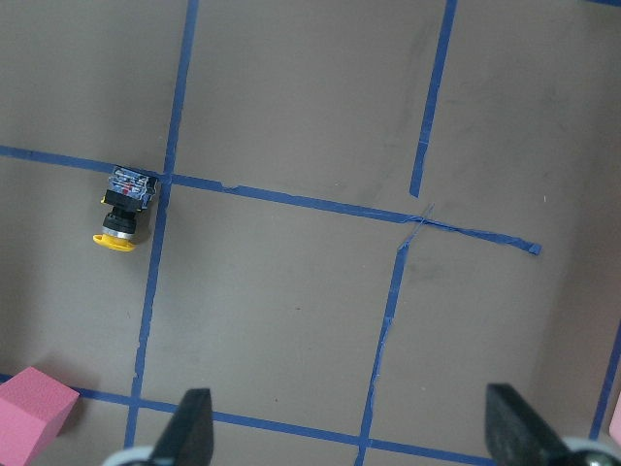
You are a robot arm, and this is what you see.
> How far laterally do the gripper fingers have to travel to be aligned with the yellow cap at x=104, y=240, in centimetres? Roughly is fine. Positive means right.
-21
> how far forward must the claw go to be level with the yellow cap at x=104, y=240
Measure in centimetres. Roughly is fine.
26
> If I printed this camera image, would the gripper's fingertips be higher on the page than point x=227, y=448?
yes
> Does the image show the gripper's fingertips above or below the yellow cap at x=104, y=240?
below
